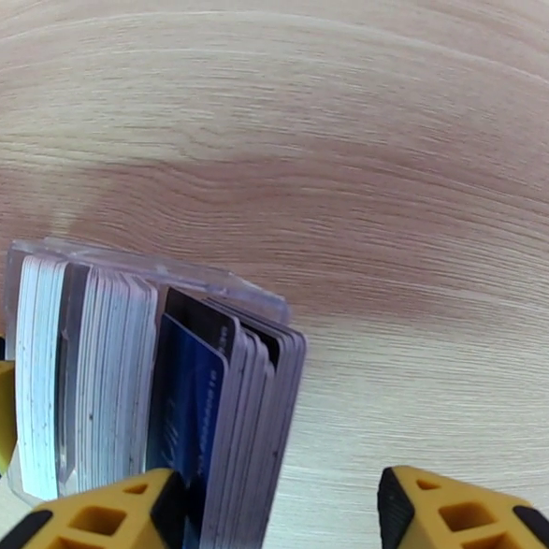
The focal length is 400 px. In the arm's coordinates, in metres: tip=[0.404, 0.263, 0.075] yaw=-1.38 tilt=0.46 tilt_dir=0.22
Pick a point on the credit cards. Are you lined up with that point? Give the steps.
Credit cards: pixel (200, 402)
Going straight down, the gripper lands at: (287, 488)
Gap right in the picture ≈ -0.020 m
Gap up in the picture ≈ 0.024 m
Picture right, in the arm's axes = (cos(yaw), sin(yaw)) = (cos(-1.38), sin(-1.38)) = (0.190, -0.982)
Picture up, in the arm's axes = (-sin(yaw), cos(yaw)) = (0.982, 0.190)
Move = gap right · picture right + gap up · picture up = -0.020 · (0.190, -0.982) + 0.024 · (0.982, 0.190) = (0.020, 0.024) m
Goal = tip + move = (0.404, 0.263) + (0.020, 0.024) = (0.424, 0.287) m
Length of the move = √(0.020² + 0.024²) = 0.031 m
Lined up (within 0.02 m)? 0.031 ≥ 0.02, so no
